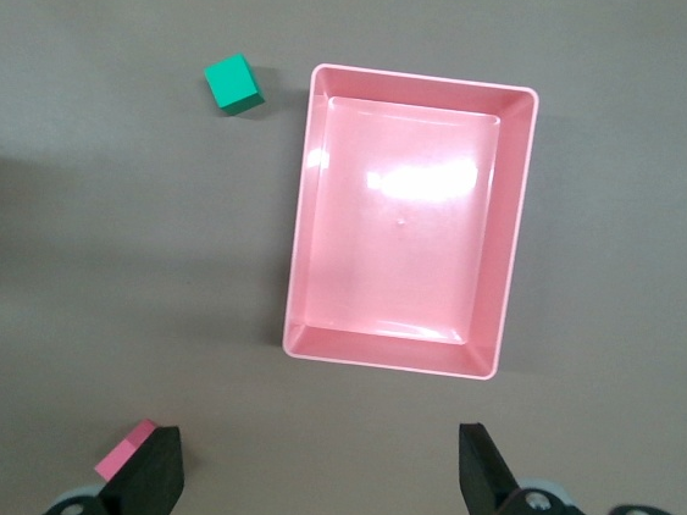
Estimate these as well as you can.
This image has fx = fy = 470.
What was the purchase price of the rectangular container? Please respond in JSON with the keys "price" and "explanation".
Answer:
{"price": null, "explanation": "The purchase price of the container cannot be determined from the photo."}
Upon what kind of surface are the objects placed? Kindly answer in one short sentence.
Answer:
The objects are placed on a plain, smooth grey surface.
How far would I have to move to get from the pink tray seen at [513, 226] to the surface at [600, 416] in a straight line?
Answer:
roughly 12.3 in
Between the surface at [272, 67] and the surface at [240, 117], how far is it?
Answer:
About 2.9 in apart.
What distance is the surface at [619, 485] from the camera at?
Answer:
24.8 in.
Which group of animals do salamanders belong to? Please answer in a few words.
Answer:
Salamanders are amphibians.
Between the pink tray seen at [513, 226] and the surface at [600, 416], which is at greater depth?
Answer:
Looks like the surface at [600, 416].
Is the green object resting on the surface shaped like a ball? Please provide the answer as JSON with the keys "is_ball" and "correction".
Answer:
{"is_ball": false, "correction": "The green object is a block with flat faces and straight edges, not a ball."}
